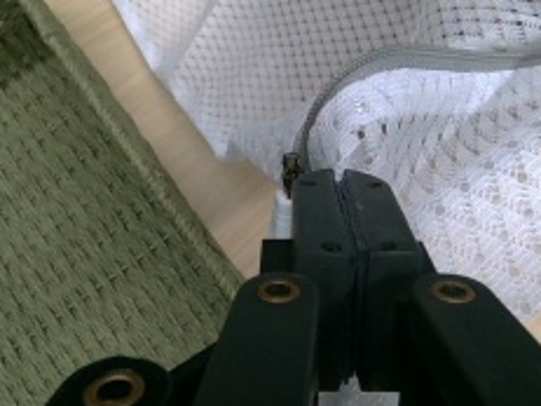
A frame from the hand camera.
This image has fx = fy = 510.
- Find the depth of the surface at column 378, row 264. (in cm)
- 8.5 cm.
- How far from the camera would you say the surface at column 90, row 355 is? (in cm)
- 32.3 cm.
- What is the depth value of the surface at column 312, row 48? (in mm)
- 345 mm.
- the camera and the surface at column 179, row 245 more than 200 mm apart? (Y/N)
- Y.
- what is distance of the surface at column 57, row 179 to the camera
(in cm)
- 34.4 cm.
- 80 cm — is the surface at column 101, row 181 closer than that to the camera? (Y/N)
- Y.
